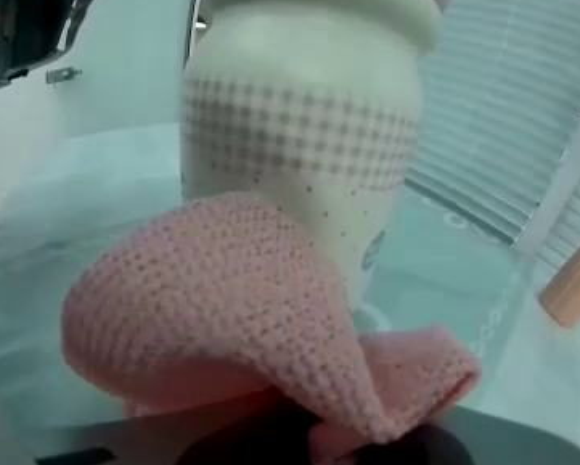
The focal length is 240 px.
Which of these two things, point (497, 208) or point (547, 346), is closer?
point (547, 346)

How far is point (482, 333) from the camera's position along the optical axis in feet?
0.463

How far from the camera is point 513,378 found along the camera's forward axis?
10.6 cm

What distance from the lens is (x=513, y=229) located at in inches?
11.38

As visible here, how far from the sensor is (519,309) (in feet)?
0.545

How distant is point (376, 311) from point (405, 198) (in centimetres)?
26.8

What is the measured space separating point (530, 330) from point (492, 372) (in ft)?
0.289

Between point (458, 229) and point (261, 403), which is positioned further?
point (458, 229)

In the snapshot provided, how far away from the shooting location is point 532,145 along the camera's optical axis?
242 millimetres

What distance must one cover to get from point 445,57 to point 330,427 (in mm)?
513

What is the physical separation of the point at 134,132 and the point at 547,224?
0.882 meters

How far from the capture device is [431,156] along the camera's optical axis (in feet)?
1.280

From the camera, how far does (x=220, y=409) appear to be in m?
0.071

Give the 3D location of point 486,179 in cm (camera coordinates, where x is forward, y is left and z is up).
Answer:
(31.5, -31.2, 9.6)

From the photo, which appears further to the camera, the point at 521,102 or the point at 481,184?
the point at 481,184

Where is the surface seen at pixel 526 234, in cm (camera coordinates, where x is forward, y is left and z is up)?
(26.4, -35.4, 0.8)

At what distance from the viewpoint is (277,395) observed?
0.078 m

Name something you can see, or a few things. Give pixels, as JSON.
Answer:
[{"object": "pink knitted cloth", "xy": [230, 319]}, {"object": "drink container", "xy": [304, 126]}]
